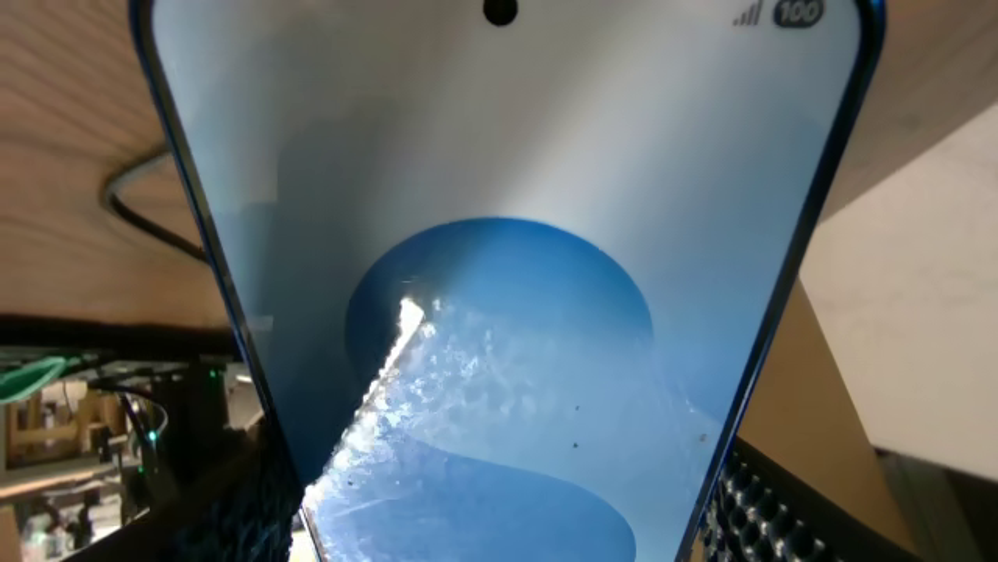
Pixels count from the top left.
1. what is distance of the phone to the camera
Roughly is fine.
~6 cm.
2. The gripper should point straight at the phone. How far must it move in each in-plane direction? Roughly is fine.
Right: 0 cm / up: 6 cm.
